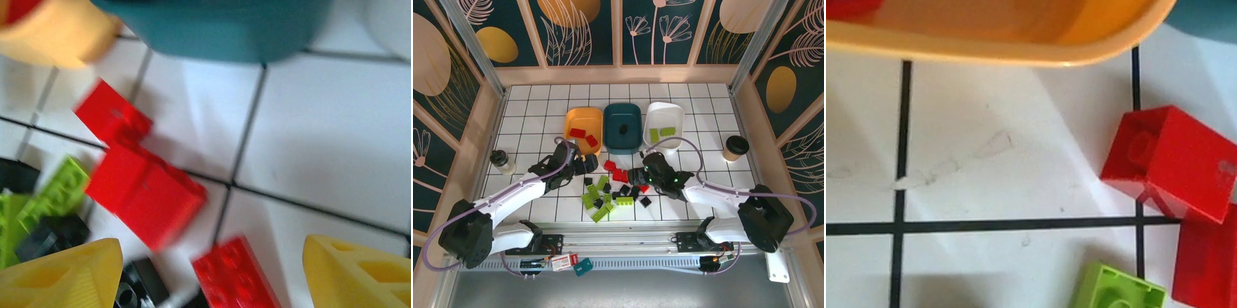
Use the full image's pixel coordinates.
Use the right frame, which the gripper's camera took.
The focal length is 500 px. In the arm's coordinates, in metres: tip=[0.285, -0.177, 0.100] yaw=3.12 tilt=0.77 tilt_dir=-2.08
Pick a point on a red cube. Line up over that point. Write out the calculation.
Red cube: at (1173, 162)
Where the gripper would land: (916, 226)
Offset right in the picture ≈ 0.086 m
Offset up in the picture ≈ 0.022 m
Picture right, in the arm's axes = (cos(yaw), sin(yaw)) = (cos(3.12), sin(3.12)) = (-1.000, 0.022)
Picture up, in the arm's axes = (-sin(yaw), cos(yaw)) = (-0.022, -1.000)
Move = offset right * picture right + offset up * picture up = 0.086 * (-1.000, 0.022) + 0.022 * (-0.022, -1.000) = (-0.086, -0.020) m
Goal = tip + move = (0.285, -0.177) + (-0.086, -0.020) = (0.199, -0.197) m
Distance to move = sqrt((-0.086)^2 + (-0.020)^2) = 0.088 m
Lined up before moving (within 0.02 m)? 0.088 >= 0.02, so no
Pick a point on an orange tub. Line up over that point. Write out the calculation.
Orange tub: at (996, 44)
Where the gripper would land: (916, 226)
Offset right in the picture ≈ 0.002 m
Offset up in the picture ≈ 0.048 m
Picture right, in the arm's axes = (cos(yaw), sin(yaw)) = (cos(3.12), sin(3.12)) = (-1.000, 0.022)
Picture up, in the arm's axes = (-sin(yaw), cos(yaw)) = (-0.022, -1.000)
Move = offset right * picture right + offset up * picture up = 0.002 * (-1.000, 0.022) + 0.048 * (-0.022, -1.000) = (-0.003, -0.048) m
Goal = tip + move = (0.285, -0.177) + (-0.003, -0.048) = (0.282, -0.225) m
Distance to move = sqrt((-0.003)^2 + (-0.048)^2) = 0.048 m
Lined up before moving (within 0.02 m)? 0.048 >= 0.02, so no
